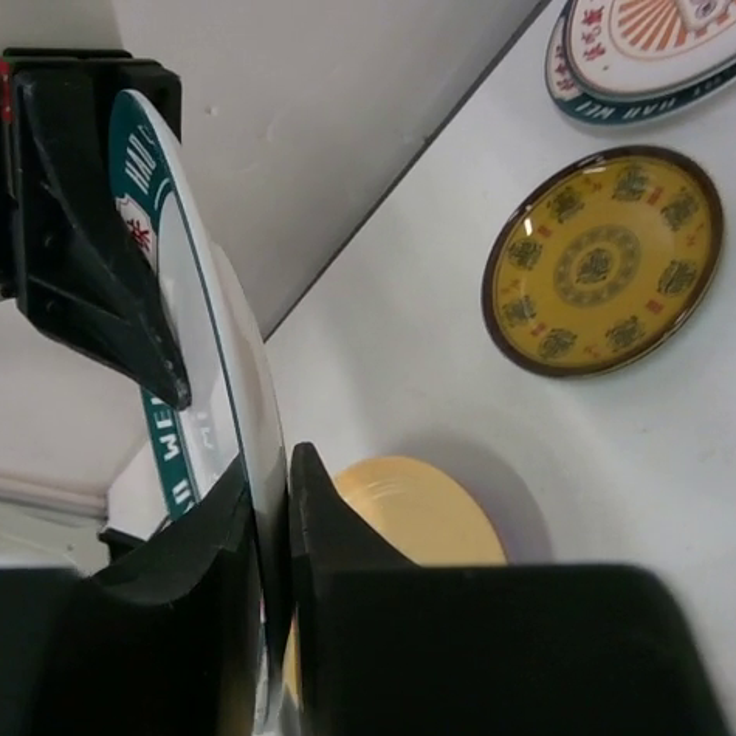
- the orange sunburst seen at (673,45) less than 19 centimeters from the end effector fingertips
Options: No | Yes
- No
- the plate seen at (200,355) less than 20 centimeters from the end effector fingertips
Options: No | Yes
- Yes
